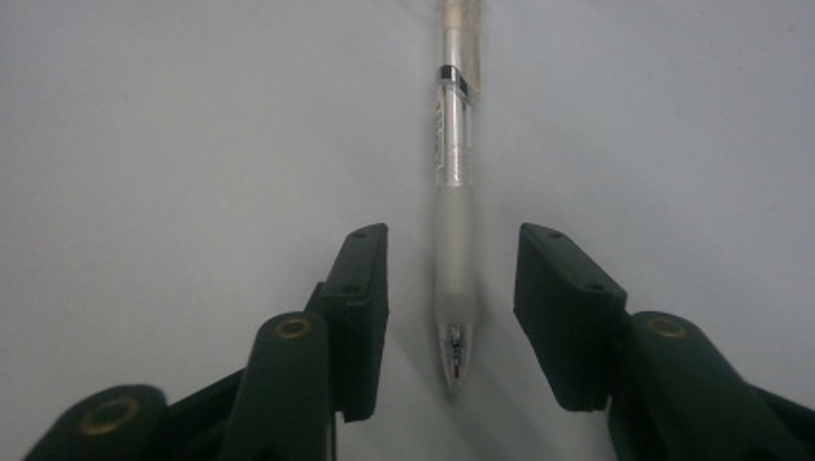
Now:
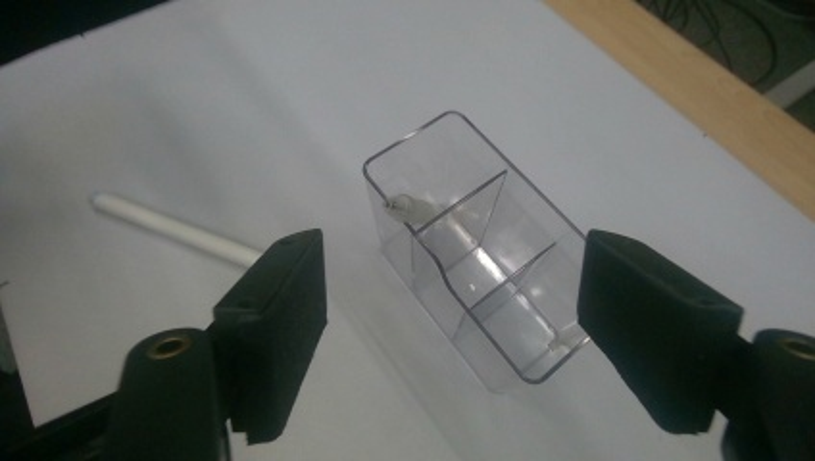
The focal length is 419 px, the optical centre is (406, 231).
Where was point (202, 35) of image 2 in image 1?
out of view
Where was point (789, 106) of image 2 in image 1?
out of view
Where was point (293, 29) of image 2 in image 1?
out of view
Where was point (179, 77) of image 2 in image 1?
out of view
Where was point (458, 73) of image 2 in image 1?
out of view
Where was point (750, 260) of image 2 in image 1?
out of view
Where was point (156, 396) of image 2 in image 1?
on the gripper
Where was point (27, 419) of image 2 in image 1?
out of view
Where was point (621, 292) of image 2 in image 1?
on the gripper
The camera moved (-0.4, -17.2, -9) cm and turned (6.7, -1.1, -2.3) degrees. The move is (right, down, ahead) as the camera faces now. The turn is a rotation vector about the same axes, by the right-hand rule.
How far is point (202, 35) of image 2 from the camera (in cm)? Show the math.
Match in image 1: out of view, so can't triangulate
Estimated depth ≈ 38.2 cm
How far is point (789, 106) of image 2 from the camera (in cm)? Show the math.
Match in image 1: out of view, so can't triangulate
Estimated depth ≈ 117.7 cm
